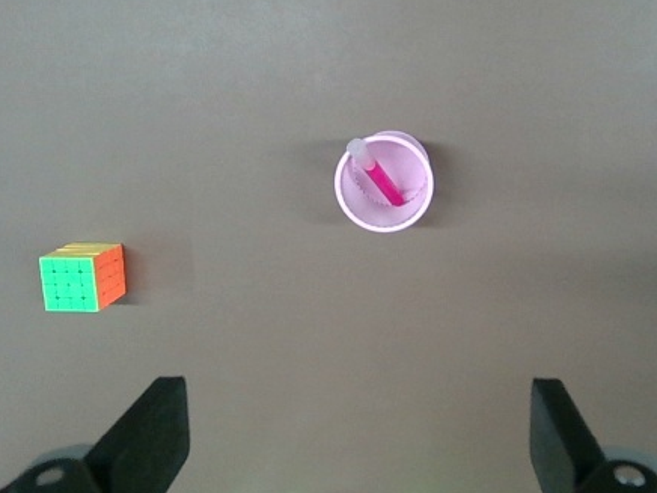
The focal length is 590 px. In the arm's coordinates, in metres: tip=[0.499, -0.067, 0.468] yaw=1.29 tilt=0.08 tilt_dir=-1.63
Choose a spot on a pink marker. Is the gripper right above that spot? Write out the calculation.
Pink marker: at (359, 151)
Spot straight below the gripper: (418, 219)
Gap right in the image ~ -0.052 m
Gap up in the image ~ 0.063 m
Image right, in the arm's axes = (cos(yaw), sin(yaw)) = (cos(1.29), sin(1.29)) = (0.277, 0.961)
Image up, in the arm's axes = (-sin(yaw), cos(yaw)) = (-0.961, 0.277)
Move = gap right * image right + gap up * image up = -0.052 * (0.277, 0.961) + 0.063 * (-0.961, 0.277) = (-0.075, -0.033) m
Target = tip + move = (0.499, -0.067) + (-0.075, -0.033) = (0.424, -0.100) m
Distance to move = sqrt((-0.075)**2 + (-0.033)**2) = 0.082 m
Lined up (within 0.02 m)? 0.082 >= 0.02, so no
